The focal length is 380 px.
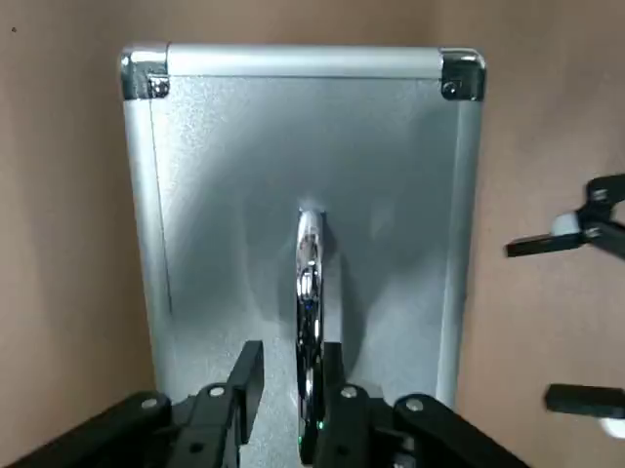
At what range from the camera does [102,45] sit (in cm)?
28.9

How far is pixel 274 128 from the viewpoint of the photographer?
0.15 m

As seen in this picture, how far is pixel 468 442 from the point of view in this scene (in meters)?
0.09

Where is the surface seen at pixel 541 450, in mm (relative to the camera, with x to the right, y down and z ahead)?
(242, 226, 400)

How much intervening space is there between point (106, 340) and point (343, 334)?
0.874 feet

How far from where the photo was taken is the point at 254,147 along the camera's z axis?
15.6cm

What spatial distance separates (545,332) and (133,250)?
394mm

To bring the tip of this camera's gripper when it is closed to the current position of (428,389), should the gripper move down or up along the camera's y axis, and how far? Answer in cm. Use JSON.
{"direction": "down", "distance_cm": 2.3}

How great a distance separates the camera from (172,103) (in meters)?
0.15

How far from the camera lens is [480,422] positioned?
0.39 metres

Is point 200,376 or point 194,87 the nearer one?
point 194,87

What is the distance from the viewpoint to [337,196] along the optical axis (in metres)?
0.16

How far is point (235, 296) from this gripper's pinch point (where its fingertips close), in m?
0.04

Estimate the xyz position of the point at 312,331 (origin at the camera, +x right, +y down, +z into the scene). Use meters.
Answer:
(-0.001, 0.033, 0.136)

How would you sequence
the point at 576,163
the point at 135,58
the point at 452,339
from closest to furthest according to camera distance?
the point at 135,58, the point at 452,339, the point at 576,163

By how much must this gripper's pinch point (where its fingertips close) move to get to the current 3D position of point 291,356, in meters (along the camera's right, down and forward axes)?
(-0.002, 0.004, 0.021)

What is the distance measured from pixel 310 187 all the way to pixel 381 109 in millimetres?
43

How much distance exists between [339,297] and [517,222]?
0.24 meters

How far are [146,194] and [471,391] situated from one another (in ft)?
1.18

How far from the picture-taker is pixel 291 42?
0.972 feet

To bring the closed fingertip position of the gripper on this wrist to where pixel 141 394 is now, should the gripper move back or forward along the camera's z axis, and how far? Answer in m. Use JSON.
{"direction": "back", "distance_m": 0.049}

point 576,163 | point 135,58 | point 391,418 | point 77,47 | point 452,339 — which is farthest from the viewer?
point 576,163

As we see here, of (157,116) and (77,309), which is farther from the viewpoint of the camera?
(77,309)

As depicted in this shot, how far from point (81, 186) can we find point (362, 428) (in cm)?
31.6

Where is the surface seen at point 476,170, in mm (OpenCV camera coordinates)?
(69, -30, 162)

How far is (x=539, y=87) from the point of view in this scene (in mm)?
315
